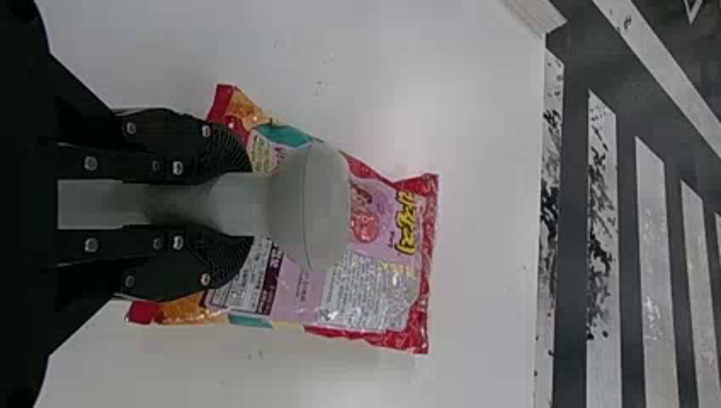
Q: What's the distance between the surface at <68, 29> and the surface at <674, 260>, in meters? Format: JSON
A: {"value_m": 3.814}
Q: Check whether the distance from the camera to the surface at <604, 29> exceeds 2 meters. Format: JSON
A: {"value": true}
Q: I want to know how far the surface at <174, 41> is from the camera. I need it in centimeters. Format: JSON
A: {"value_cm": 28.8}
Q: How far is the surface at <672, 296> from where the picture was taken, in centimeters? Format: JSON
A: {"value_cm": 279.2}
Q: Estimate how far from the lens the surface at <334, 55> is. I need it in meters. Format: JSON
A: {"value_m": 0.378}
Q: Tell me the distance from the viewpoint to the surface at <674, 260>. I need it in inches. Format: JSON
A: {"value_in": 115.0}
